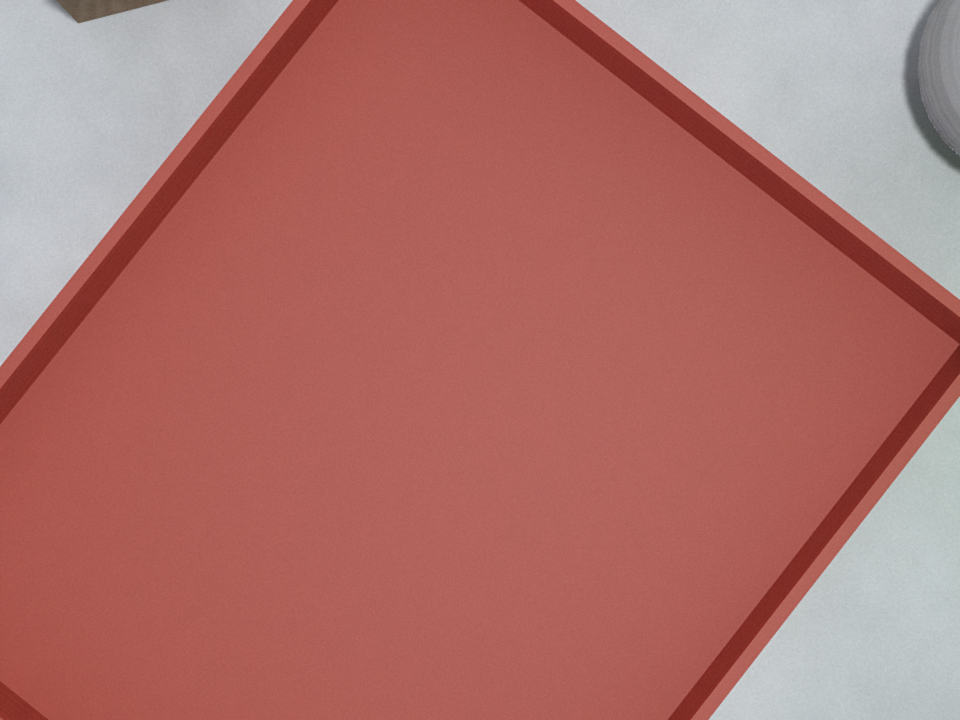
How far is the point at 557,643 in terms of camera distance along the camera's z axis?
0.48 metres

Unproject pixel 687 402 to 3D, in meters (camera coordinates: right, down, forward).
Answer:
(0.053, 0.011, 0.487)

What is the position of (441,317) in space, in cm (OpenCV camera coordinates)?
(-1.0, -1.1, 48.8)

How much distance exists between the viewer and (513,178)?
49.0 cm

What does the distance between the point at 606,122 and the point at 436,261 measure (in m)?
0.06

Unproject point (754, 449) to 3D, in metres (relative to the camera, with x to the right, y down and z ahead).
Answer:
(0.069, 0.023, 0.487)

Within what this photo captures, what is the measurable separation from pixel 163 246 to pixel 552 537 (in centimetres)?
12.3

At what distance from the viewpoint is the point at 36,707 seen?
484 mm

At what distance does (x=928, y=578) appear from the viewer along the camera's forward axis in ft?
1.60

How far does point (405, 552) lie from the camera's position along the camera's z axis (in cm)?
48.5

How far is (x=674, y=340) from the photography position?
0.49 m

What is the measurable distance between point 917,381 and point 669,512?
71 mm

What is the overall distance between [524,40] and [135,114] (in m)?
0.10

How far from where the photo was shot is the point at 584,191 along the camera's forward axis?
0.49 metres

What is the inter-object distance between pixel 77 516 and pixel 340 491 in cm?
6.7

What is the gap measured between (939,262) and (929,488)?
5.8 cm

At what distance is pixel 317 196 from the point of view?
0.49 meters

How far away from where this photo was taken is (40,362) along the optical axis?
47.9 centimetres
